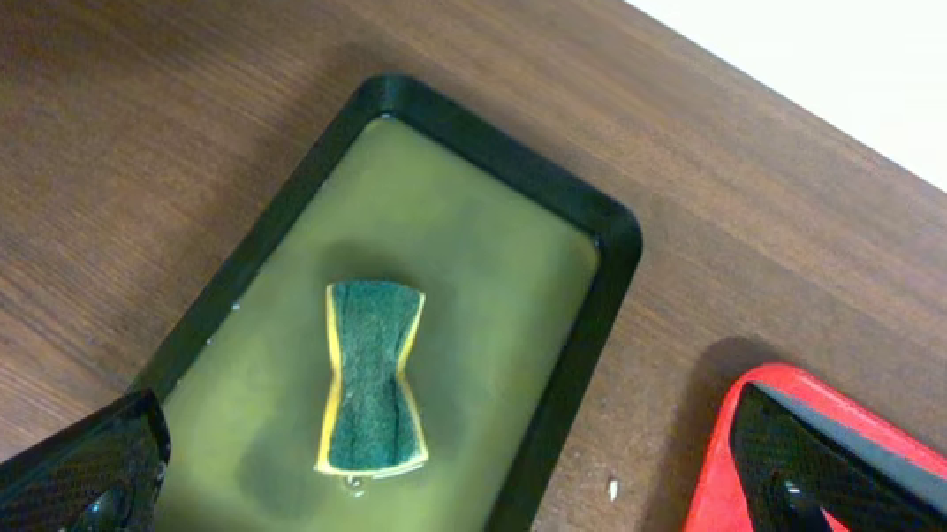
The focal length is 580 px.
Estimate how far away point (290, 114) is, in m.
0.361
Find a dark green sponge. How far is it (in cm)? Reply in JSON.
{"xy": [371, 444], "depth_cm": 27.3}
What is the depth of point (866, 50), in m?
0.405
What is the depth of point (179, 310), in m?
0.304
